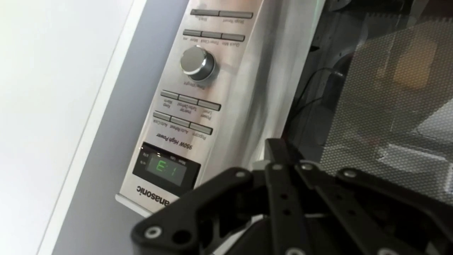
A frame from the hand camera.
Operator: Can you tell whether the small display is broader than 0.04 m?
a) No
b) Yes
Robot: a)
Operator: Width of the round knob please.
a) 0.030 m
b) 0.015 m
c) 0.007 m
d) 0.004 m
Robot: a)
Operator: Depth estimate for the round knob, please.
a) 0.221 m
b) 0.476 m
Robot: a)
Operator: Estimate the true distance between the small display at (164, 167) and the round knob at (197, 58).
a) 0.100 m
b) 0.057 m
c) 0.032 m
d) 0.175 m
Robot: a)
